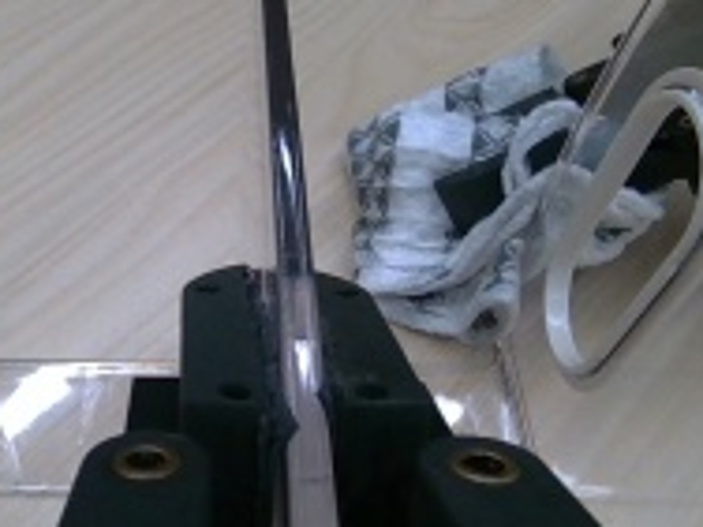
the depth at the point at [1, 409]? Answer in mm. 217
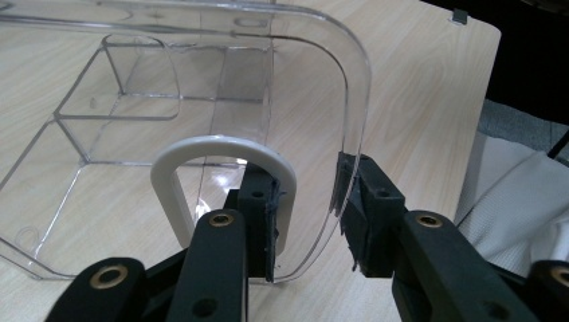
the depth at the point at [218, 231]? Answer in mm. 67
